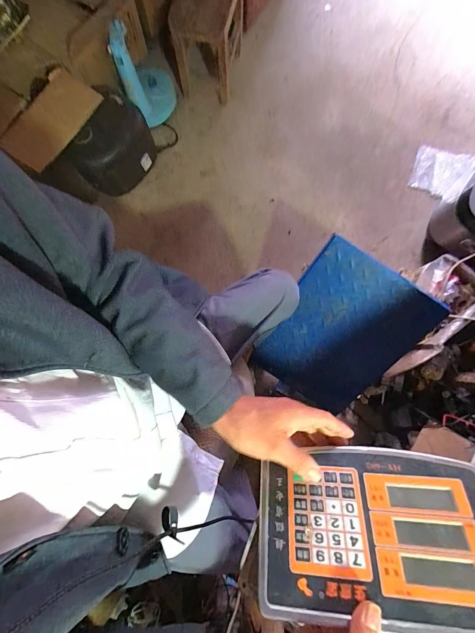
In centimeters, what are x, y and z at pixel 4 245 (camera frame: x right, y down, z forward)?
(-17.4, -5.3, 22.1)

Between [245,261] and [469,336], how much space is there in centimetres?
83.1

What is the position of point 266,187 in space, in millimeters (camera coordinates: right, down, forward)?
(111, -486, 1113)

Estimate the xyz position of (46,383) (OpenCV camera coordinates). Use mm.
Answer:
(-167, 59, 257)

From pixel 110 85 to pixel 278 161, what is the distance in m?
0.619

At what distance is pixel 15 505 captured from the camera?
0.782 ft

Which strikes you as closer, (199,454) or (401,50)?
(199,454)

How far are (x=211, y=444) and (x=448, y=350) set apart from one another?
0.794 metres

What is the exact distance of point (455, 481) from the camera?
1.033ft

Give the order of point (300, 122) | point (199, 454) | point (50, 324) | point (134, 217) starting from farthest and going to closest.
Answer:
point (300, 122) > point (134, 217) > point (199, 454) > point (50, 324)

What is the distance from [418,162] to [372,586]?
1367mm

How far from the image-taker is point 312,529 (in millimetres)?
303

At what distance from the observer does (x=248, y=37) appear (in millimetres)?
1318

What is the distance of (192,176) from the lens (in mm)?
1117

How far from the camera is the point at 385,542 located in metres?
0.290

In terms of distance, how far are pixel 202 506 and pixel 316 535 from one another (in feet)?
0.745

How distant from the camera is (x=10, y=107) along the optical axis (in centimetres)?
85.3

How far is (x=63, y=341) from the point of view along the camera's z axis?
0.252m

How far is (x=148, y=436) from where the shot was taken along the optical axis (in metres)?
0.364

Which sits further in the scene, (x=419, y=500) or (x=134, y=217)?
(x=134, y=217)

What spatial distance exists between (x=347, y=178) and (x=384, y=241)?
0.949ft

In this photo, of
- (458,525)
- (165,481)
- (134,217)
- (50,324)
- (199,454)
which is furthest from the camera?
(134,217)

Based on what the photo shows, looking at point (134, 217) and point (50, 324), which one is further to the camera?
point (134, 217)
